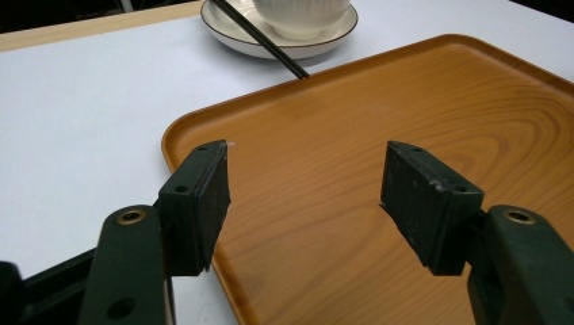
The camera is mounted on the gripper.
Checking pixel x=180, y=99 against pixel x=35, y=186, the one with less depth is pixel x=35, y=186.
From where the picture was taken, pixel x=367, y=306 is about 15 cm away.
From the viewpoint of this photo, pixel x=333, y=125 is 25 cm away.
